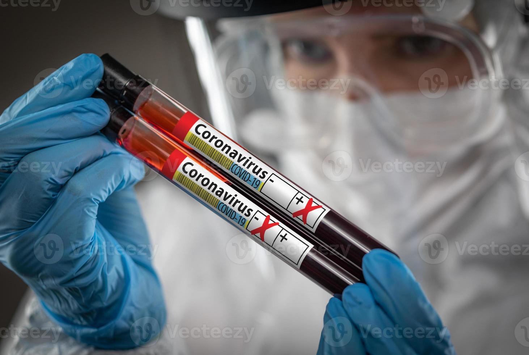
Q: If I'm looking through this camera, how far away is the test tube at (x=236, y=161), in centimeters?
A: The camera is 18.1 centimeters from the test tube at (x=236, y=161).
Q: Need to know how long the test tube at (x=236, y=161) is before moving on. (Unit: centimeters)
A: 11.8 centimeters.
